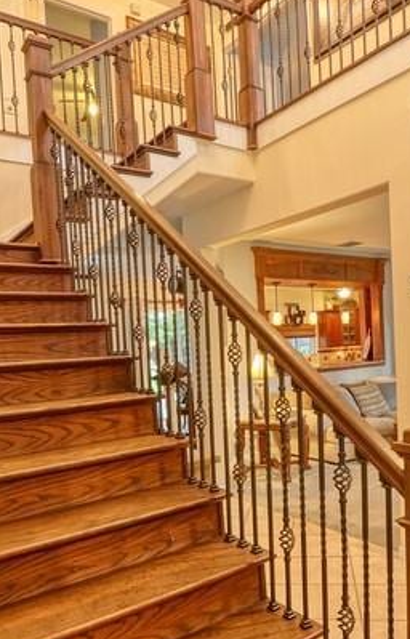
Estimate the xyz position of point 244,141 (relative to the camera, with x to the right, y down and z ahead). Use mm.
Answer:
(329, -1490, 4136)

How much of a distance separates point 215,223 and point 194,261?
2.87 metres

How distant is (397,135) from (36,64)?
2.29 m

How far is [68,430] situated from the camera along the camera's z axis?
2.20 metres

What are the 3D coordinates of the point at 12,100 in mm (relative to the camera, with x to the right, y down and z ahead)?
(-1753, -2010, 4635)

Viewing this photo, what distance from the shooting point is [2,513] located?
187 cm

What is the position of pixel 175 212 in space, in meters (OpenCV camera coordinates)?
(-0.30, -1.11, 5.17)

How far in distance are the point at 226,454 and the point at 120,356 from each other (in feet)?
3.19

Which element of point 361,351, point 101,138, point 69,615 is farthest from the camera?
point 361,351

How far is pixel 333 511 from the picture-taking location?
4.44 meters

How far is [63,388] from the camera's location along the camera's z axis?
7.92ft

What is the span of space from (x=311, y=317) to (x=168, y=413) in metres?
5.13

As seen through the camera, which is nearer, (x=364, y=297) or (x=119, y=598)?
(x=119, y=598)

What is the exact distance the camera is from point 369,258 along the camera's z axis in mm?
7705

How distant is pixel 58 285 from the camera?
9.92 ft

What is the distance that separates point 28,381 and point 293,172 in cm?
251

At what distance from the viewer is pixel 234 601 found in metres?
1.86

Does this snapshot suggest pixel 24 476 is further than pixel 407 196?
No

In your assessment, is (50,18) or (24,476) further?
(50,18)

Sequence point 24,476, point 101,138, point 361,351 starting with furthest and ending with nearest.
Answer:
1. point 361,351
2. point 101,138
3. point 24,476

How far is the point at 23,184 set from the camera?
445 centimetres

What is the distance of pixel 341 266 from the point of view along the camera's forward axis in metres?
7.35

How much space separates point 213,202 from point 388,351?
4.51 m
